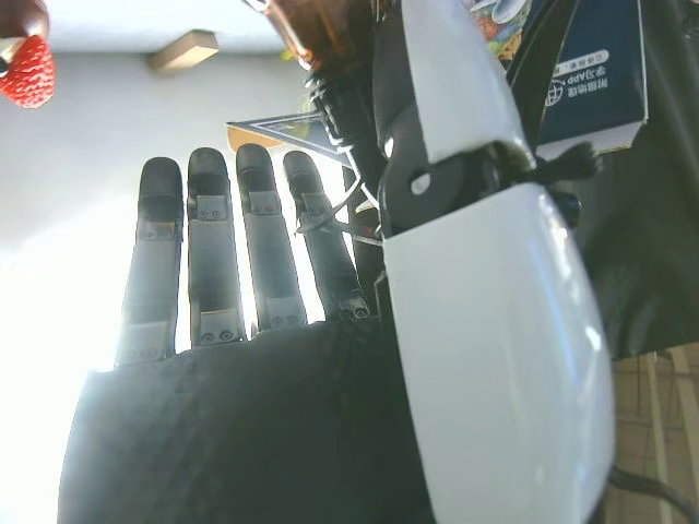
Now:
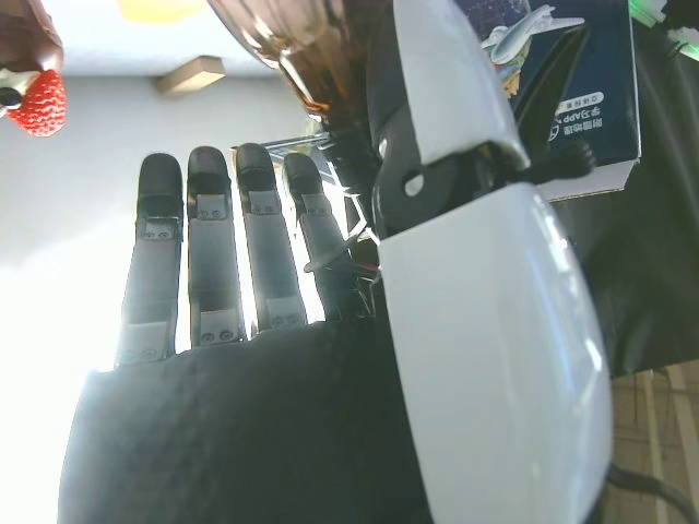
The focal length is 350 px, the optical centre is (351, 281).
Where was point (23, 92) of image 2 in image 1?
[9, 59]
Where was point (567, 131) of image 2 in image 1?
[571, 93]
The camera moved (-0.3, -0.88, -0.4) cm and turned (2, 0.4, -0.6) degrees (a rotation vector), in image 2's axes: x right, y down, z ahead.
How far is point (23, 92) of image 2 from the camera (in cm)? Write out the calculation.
Match in image 1: (9, 59)
Lens distortion: too large to triangulate
Depth by eye ≈ 14.7 cm
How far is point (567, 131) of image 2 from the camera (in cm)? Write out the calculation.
Match in image 1: (571, 93)
Lens distortion: too large to triangulate
Depth by eye ≈ 16.7 cm
